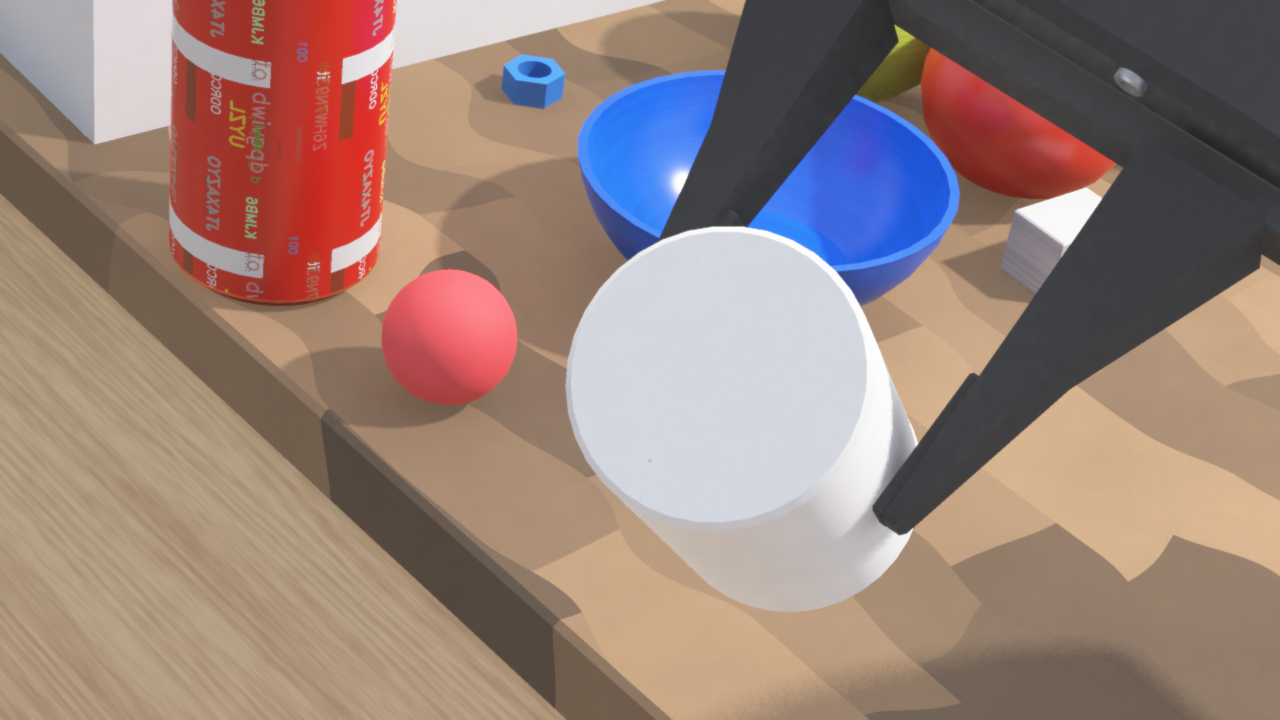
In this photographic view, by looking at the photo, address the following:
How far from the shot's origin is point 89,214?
80.3cm

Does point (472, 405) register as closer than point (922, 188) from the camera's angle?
Yes

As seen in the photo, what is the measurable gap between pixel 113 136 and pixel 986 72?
0.52 metres

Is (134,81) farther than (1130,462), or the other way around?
(134,81)

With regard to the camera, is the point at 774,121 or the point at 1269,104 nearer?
the point at 1269,104

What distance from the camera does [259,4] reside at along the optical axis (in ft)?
2.30

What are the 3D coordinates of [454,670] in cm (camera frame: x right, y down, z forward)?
(-13.2, 22.0, 176.0)

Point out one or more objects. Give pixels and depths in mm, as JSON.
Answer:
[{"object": "nut", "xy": [533, 81], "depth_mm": 881}, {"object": "ball", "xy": [449, 337], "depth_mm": 709}]

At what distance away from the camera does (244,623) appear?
5.819 ft

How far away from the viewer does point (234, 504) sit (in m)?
1.88

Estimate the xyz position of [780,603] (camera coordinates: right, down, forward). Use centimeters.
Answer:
(2.2, 3.7, 38.1)

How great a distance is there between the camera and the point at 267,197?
739 millimetres

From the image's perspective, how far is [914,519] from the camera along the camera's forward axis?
0.35m

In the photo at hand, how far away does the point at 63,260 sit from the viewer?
211.7 cm

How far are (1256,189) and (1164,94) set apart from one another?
1.9cm

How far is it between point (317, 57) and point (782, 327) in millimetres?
410

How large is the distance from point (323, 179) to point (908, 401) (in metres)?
0.19

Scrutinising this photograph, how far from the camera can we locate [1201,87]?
342 millimetres
